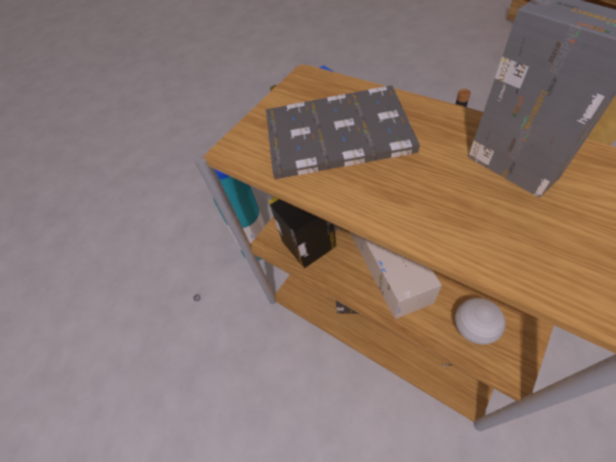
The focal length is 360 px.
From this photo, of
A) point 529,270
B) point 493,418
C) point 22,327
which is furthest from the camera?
point 22,327

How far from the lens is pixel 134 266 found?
1010 millimetres

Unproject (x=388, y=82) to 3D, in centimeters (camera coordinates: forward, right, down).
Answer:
(133.7, 30.0, -55.5)

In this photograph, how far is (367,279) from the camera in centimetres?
62.5

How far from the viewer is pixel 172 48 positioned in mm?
1678

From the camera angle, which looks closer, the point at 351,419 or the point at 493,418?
the point at 493,418

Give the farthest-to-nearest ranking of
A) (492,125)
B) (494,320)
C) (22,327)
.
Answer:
(22,327), (494,320), (492,125)

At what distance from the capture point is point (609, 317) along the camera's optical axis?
1.031 feet

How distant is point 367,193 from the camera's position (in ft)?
1.39

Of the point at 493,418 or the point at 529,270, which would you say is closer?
the point at 529,270

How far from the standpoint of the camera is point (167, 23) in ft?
6.00

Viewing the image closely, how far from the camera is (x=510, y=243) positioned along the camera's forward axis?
14.37 inches

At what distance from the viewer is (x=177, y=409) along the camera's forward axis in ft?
2.57

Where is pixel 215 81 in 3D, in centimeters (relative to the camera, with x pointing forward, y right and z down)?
(148.2, -38.4, -61.9)

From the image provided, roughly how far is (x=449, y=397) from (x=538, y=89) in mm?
616

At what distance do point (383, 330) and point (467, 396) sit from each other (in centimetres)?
20.5

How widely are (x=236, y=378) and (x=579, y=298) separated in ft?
2.24

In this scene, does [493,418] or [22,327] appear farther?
[22,327]

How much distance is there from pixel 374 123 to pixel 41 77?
188.9cm

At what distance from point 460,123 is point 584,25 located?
0.20 metres

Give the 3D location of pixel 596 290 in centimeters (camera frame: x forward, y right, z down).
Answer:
(32.9, 26.4, 5.4)

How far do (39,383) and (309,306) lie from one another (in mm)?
667

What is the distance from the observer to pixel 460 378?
738 mm
